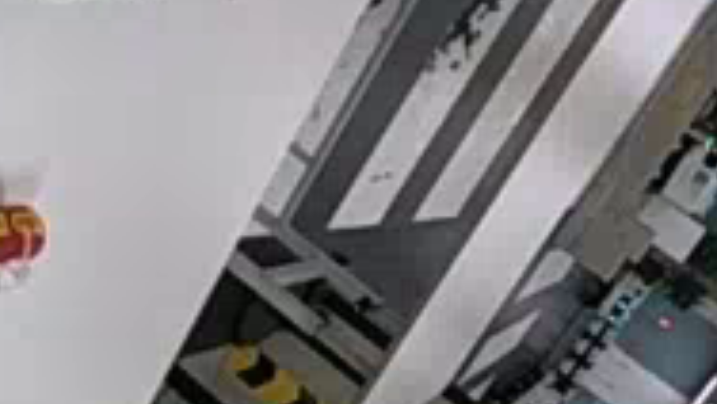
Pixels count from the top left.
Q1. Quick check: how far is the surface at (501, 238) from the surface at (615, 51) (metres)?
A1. 0.37 m

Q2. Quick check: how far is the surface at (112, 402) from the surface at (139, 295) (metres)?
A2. 0.12 m

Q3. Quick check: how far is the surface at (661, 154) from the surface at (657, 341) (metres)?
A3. 5.91 m

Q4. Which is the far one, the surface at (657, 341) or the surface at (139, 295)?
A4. The surface at (657, 341)

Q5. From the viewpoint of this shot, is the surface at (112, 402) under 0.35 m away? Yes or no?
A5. No

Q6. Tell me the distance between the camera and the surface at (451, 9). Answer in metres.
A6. 2.50 m

